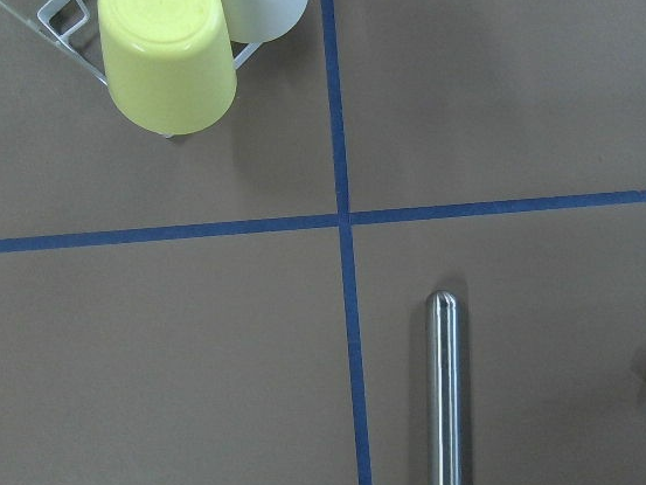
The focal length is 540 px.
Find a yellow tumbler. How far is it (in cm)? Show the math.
Pixel: (169, 73)
Endpoints: (103, 56), (227, 31)
Size in the image = √((227 − 103)² + (56 − 31)²) = 126 px
Physical size ≈ 6.4 cm
Depth = focal length × physical size ÷ size in the image = 540 × 6.4 ÷ 126 = 27.4 cm
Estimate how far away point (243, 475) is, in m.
0.401
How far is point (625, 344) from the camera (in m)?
0.421
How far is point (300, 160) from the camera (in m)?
0.416
